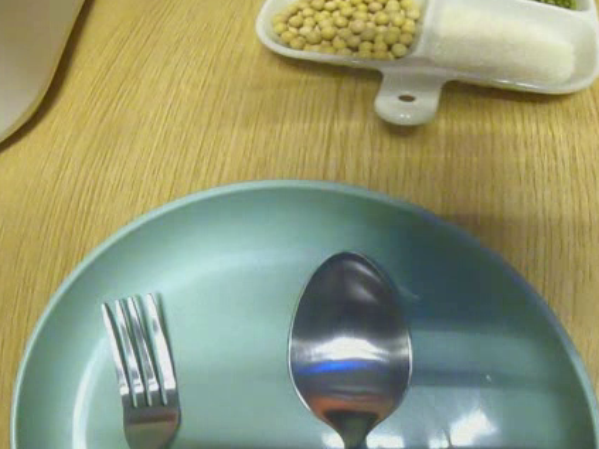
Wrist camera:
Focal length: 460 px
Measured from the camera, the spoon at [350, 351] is 137 mm away.
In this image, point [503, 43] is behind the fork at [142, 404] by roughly 32 mm.
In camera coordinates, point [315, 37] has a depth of 211 mm.
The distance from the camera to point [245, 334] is 160 mm.
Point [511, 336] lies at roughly 130 mm from the camera.
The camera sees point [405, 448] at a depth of 133 mm.
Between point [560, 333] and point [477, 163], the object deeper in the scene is point [477, 163].
